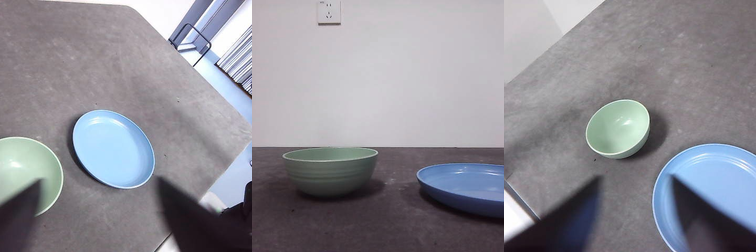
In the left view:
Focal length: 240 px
Q: How far is it, along the gripper's heading, from the fingertips to the bowl near (13, 170)? A rough figure will do.
A: ~26 cm
Q: The gripper needs to line up with the bowl near (13, 170); what side-to-side move does that take? A rough figure will do.
A: Left by 15 cm
Q: How far is the fingertip position from the plate near (112, 148)? A rough figure will do.
A: ~41 cm
